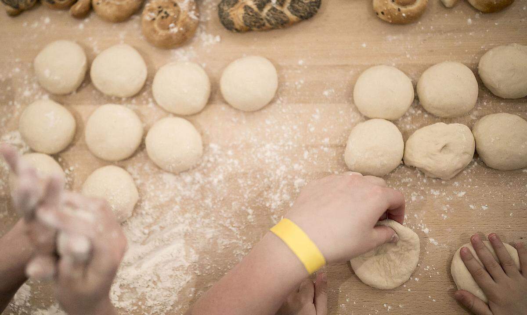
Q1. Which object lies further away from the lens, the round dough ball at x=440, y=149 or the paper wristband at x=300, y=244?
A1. round dough ball

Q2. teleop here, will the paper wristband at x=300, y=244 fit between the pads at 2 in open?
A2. yes

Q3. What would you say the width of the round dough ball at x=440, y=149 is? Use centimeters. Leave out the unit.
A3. 7.9

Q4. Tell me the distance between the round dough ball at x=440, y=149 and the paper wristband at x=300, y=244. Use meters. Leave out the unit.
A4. 0.210

